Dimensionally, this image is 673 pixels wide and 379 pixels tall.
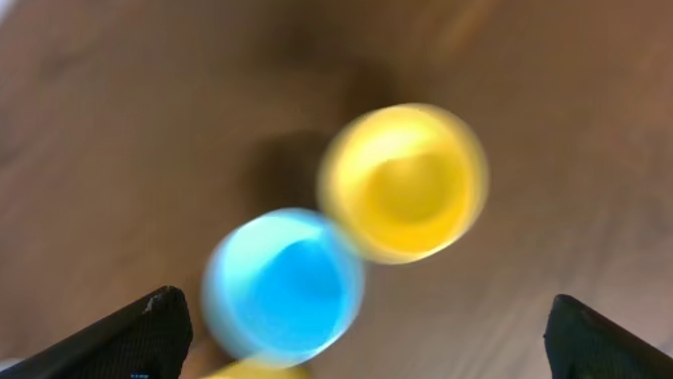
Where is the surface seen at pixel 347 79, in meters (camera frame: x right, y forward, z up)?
(0.008, 0.299, 0.077)

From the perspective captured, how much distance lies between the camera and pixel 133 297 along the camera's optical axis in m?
0.334

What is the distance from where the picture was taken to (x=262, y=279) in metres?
0.278

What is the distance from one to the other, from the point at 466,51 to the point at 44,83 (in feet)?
1.091

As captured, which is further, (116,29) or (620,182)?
(116,29)

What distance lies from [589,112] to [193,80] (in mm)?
278

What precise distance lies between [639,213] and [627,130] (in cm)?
5.2

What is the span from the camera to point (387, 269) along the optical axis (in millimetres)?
290

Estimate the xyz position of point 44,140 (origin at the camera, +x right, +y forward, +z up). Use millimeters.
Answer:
(-234, 356, 40)

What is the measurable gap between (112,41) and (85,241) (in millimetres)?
157

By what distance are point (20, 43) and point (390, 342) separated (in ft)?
1.243

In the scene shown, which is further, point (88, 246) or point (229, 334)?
point (88, 246)

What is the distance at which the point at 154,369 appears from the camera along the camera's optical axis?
0.087m

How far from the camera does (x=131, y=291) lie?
33.4 cm

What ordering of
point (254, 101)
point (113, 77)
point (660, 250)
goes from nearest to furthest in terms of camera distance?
point (660, 250)
point (254, 101)
point (113, 77)

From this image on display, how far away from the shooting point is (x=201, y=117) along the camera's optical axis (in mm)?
324

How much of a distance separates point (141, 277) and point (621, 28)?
0.374 meters

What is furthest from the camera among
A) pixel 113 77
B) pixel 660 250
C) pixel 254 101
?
pixel 113 77

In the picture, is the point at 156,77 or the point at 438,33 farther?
the point at 156,77

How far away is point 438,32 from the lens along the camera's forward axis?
285mm

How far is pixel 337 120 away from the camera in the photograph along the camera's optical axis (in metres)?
0.300

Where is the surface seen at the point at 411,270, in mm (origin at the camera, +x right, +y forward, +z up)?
(50, 286, -53)

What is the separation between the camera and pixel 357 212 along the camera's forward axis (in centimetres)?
23.9
